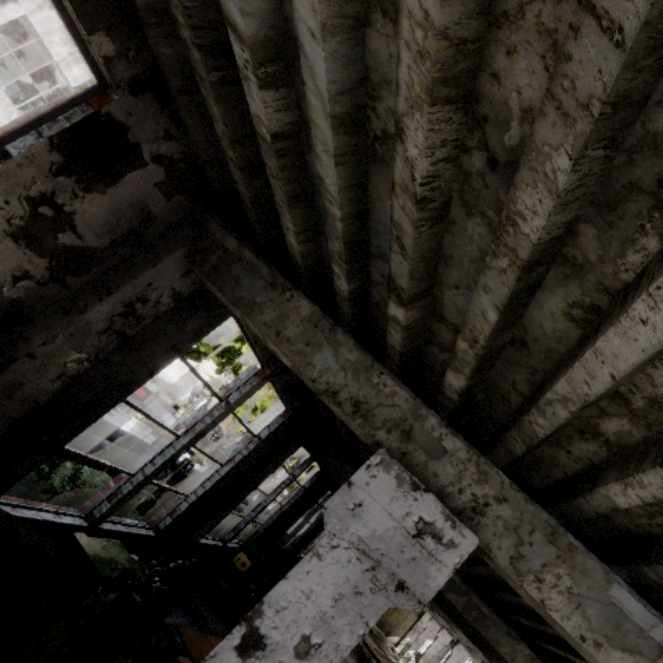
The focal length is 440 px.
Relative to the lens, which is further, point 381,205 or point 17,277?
point 17,277

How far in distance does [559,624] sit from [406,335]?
6.49 ft

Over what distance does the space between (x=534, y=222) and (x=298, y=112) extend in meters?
1.56

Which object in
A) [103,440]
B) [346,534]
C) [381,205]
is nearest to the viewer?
[381,205]

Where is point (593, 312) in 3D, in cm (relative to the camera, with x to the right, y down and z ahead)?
(105, -7, 170)

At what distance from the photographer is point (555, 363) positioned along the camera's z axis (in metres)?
2.09

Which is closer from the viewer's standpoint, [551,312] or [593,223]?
[593,223]

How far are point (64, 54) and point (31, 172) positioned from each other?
2432 cm

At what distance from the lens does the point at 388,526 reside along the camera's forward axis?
102 inches

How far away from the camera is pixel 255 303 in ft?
11.8

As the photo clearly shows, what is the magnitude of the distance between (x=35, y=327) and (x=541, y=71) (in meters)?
3.71

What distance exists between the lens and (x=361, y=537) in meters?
2.58

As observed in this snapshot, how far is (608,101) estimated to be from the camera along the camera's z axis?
108 cm

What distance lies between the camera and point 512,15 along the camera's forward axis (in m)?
1.30

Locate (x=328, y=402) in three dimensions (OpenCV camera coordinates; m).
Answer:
(-0.01, 0.54, 3.29)

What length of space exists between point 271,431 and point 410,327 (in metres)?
6.12

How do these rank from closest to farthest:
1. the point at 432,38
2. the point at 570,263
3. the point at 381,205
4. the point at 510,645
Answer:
the point at 432,38 < the point at 570,263 < the point at 381,205 < the point at 510,645

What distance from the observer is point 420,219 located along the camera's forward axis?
6.50ft

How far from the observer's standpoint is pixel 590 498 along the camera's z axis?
2.31 metres

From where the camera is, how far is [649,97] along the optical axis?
1.13m

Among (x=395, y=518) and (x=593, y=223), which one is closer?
(x=593, y=223)

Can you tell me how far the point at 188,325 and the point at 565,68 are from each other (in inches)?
172

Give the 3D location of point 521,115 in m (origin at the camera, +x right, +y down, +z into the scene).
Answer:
(0.62, -0.69, 1.46)
